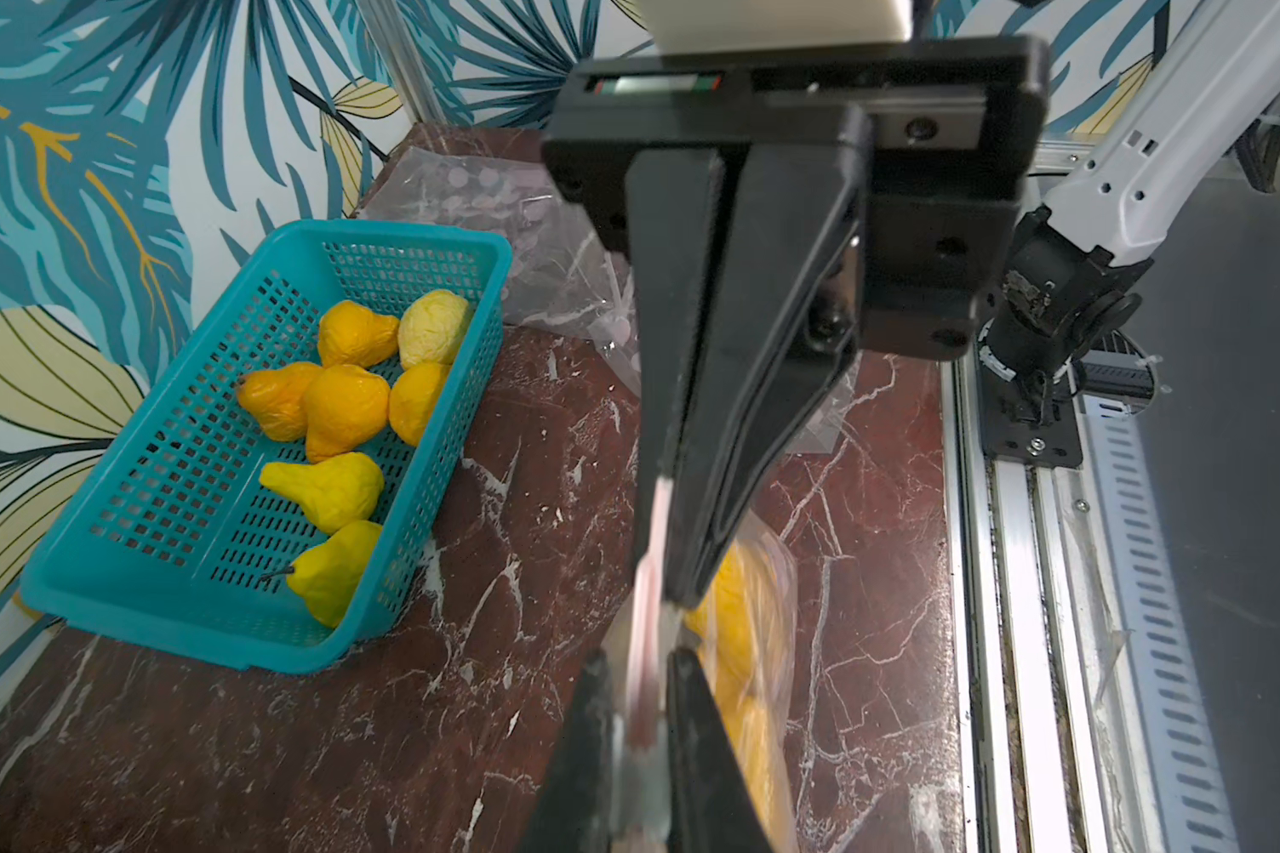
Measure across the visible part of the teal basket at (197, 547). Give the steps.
True size ≈ 36.5 cm
Edges: (188, 656), (354, 220)
Size in the image = √((354 − 188)² + (656 − 220)²) = 467 px
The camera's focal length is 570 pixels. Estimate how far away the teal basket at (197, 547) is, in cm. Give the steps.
Depth = focal length × true size ÷ size in the image = 570 × 36.5 ÷ 467 = 44.6 cm
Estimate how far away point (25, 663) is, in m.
0.476
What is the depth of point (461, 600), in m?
0.459
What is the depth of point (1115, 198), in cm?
36.4
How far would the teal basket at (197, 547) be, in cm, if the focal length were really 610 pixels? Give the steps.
Depth = focal length × true size ÷ size in the image = 610 × 36.5 ÷ 467 = 47.7 cm
